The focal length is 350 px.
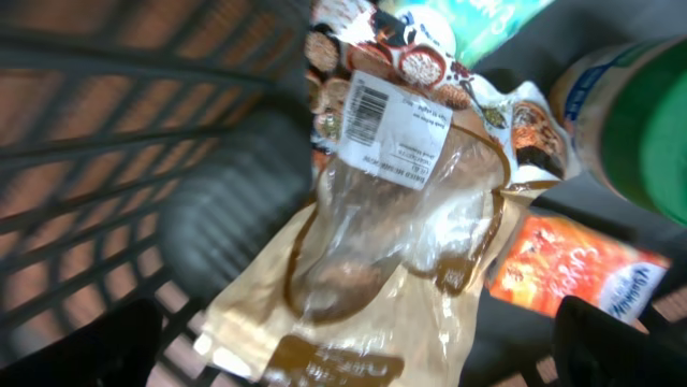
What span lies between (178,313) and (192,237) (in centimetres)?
5.0

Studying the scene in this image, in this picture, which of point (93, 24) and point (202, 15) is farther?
point (202, 15)

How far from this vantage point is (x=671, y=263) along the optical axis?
0.653 feet

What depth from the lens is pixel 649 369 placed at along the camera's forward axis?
0.204ft

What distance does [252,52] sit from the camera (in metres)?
0.137

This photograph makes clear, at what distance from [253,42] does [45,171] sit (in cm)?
8.0

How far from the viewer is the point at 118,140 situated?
12.1cm

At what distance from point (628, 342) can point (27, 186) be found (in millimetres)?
159

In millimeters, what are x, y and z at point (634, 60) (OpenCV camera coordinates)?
(114, -52, 135)

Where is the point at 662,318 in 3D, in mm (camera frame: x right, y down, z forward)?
(171, 67, 186)

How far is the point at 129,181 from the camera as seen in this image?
0.516 feet

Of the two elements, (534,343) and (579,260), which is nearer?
(579,260)

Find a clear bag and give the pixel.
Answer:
(397, 237)

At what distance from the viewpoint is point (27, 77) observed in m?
0.072

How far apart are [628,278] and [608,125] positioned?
96 mm

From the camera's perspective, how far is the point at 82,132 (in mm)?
102

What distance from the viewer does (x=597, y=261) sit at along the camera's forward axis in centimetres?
18.2

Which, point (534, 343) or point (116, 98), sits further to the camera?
point (534, 343)
